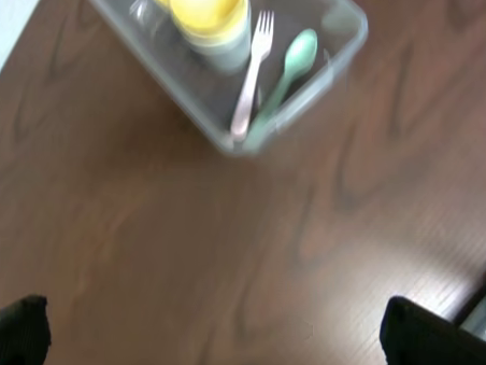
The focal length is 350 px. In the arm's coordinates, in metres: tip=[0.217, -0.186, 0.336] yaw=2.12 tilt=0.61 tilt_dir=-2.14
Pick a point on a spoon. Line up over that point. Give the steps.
Spoon: at (301, 52)
Where the gripper would land: (293, 243)
Error right in the picture ≈ 0.014 m
Error up in the picture ≈ 0.238 m
Picture right, in the arm's axes = (cos(yaw), sin(yaw)) = (cos(2.12), sin(2.12)) = (-0.522, 0.853)
Picture up, in the arm's axes = (-sin(yaw), cos(yaw)) = (-0.853, -0.522)
Move = error right * picture right + error up * picture up = 0.014 * (-0.522, 0.853) + 0.238 * (-0.853, -0.522) = (-0.210, -0.112) m
Target = tip + move = (0.217, -0.186) + (-0.210, -0.112) = (0.007, -0.298) m
Length of the move = sqrt((-0.210)^2 + (-0.112)^2) = 0.238 m
Lined up already (within 0.02 m)? 0.238 >= 0.02, so no
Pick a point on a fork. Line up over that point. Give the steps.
Fork: at (261, 46)
Where the gripper would land: (293, 243)
Error right in the picture ≈ -0.036 m
Error up in the picture ≈ 0.252 m
Picture right, in the arm's axes = (cos(yaw), sin(yaw)) = (cos(2.12), sin(2.12)) = (-0.522, 0.853)
Picture up, in the arm's axes = (-sin(yaw), cos(yaw)) = (-0.853, -0.522)
Move = error right * picture right + error up * picture up = -0.036 * (-0.522, 0.853) + 0.252 * (-0.853, -0.522) = (-0.196, -0.162) m
Target = tip + move = (0.217, -0.186) + (-0.196, -0.162) = (0.021, -0.348) m
Length of the move = sqrt((-0.196)^2 + (-0.162)^2) = 0.254 m
Lined up already (within 0.02 m)? 0.254 >= 0.02, so no
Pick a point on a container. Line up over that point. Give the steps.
Container: at (203, 89)
Where the gripper would land: (293, 243)
Error right in the picture ≈ -0.116 m
Error up in the picture ≈ 0.203 m
Picture right, in the arm's axes = (cos(yaw), sin(yaw)) = (cos(2.12), sin(2.12)) = (-0.522, 0.853)
Picture up, in the arm's axes = (-sin(yaw), cos(yaw)) = (-0.853, -0.522)
Move = error right * picture right + error up * picture up = -0.116 * (-0.522, 0.853) + 0.203 * (-0.853, -0.522) = (-0.113, -0.205) m
Target = tip + move = (0.217, -0.186) + (-0.113, -0.205) = (0.104, -0.391) m
Length of the move = sqrt((-0.113)^2 + (-0.205)^2) = 0.234 m
Lined up already (within 0.02 m)? 0.234 >= 0.02, so no
